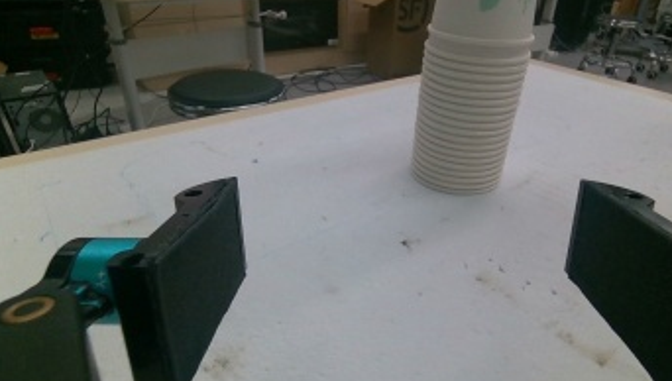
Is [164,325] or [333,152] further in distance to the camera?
[333,152]

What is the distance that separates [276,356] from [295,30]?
2.761 m

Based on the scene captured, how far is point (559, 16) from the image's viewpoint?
11.939ft

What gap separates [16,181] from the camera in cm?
32.6

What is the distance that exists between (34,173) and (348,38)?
2786mm

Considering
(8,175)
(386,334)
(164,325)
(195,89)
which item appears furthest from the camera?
(195,89)

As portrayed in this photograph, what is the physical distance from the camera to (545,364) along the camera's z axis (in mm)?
187

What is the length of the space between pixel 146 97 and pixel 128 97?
0.761 metres

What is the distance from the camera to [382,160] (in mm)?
364

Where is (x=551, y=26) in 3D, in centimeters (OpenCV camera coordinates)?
(130.8, -99.8, 250.1)

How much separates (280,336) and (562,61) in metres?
3.693

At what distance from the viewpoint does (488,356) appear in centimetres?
19.1

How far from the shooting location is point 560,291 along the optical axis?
0.742 feet

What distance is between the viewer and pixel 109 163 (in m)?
0.352

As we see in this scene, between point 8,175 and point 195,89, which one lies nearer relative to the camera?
point 8,175

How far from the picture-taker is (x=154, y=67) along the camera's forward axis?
5.719 feet

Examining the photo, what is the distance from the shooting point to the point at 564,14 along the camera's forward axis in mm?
3636

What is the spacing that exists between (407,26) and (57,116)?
1884 millimetres

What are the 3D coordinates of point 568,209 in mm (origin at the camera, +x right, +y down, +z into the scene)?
(170, 14, 299)

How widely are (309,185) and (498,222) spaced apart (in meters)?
0.140

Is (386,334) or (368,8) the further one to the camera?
(368,8)

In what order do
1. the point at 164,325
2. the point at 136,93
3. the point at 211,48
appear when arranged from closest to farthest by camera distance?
the point at 164,325 → the point at 136,93 → the point at 211,48

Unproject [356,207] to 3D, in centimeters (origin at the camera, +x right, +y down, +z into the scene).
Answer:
(1.5, 1.2, 30.0)
